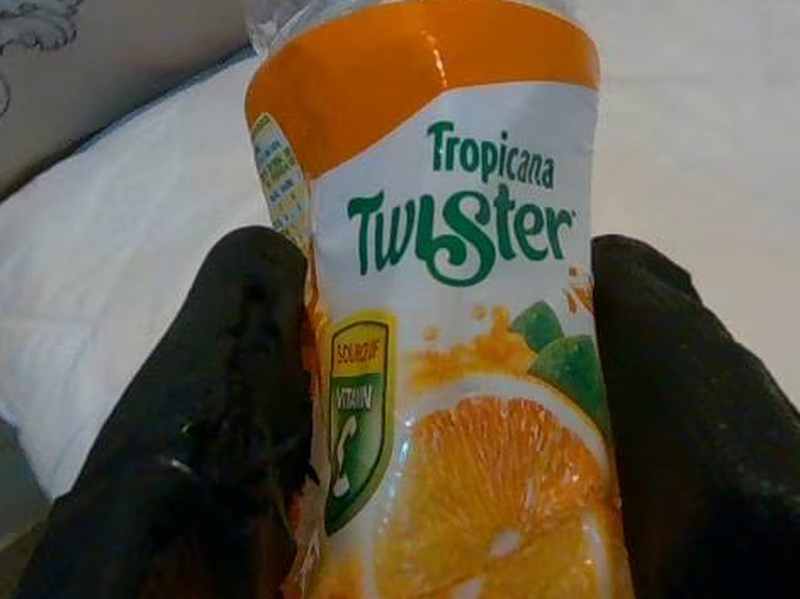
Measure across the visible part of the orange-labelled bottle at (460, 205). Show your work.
True span ≈ 4.2 cm
Opposite edges: (272, 219), (590, 197)
Span in the image = √((590 − 272)² + (219 − 197)²) = 319 px
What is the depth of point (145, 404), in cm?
6.4
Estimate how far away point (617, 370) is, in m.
0.077
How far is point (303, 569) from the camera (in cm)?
7.1
